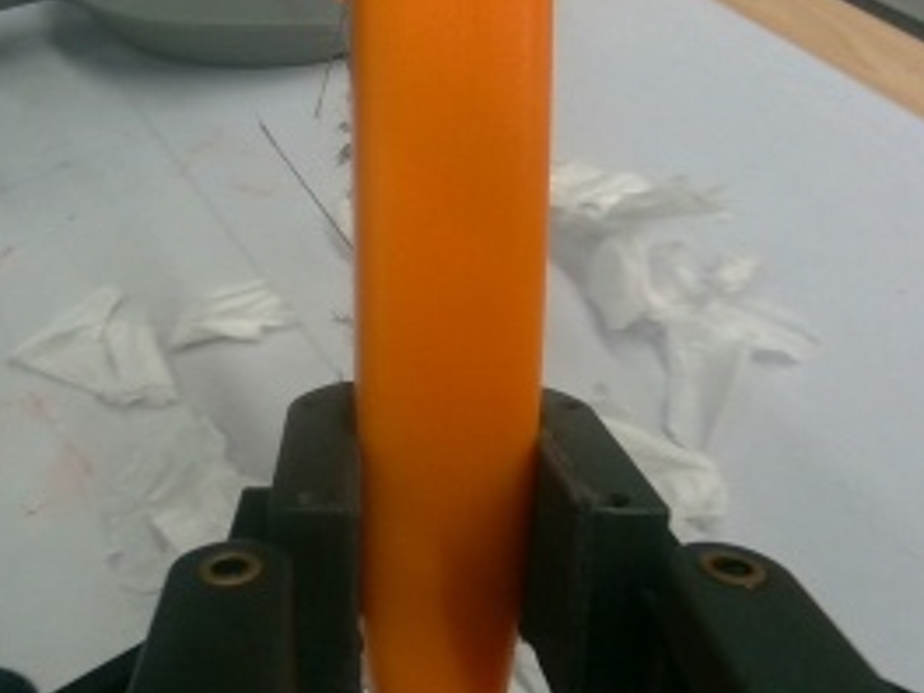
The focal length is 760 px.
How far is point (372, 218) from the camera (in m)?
0.09
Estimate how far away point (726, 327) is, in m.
0.26
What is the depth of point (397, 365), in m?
0.09
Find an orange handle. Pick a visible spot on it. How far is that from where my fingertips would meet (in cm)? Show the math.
Where the fingertips would meet: at (425, 463), depth ≈ 11.2 cm
Orange handle: at (453, 61), depth ≈ 8.0 cm
Forward = object depth - fingertip depth = 8.0 - 11.2 = -3.2 cm
Right of the fingertips ≈ 0.0 cm
Down from the fingertips ≈ -4.5 cm
Total distance = √(forward² + right² + down²) = √((-3.2)² + 0.0² + (-4.5)²) = 5.5 cm
